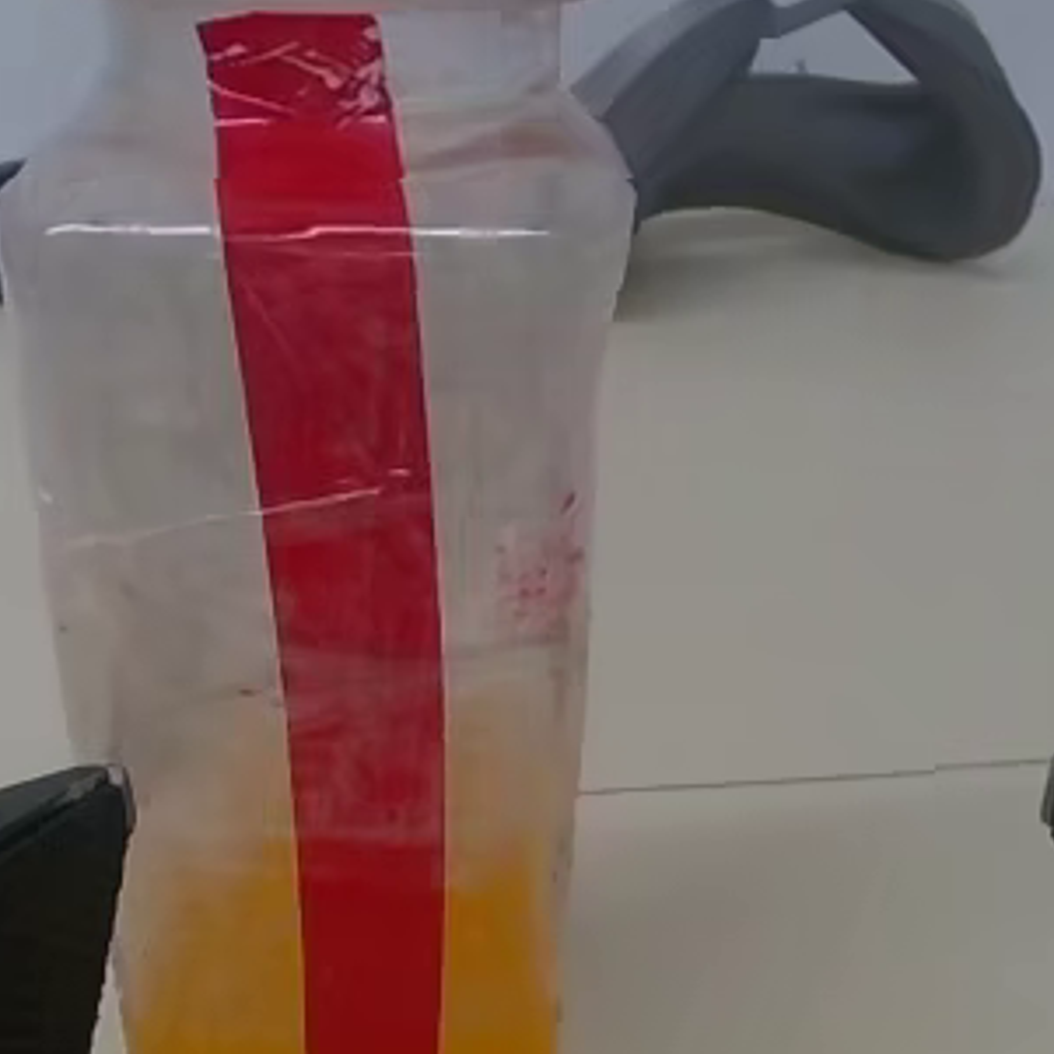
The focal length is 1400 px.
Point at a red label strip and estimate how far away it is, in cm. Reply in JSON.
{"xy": [320, 253], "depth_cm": 9.3}
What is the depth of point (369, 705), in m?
0.109
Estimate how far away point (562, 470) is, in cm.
10.7
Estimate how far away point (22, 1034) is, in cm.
7.9
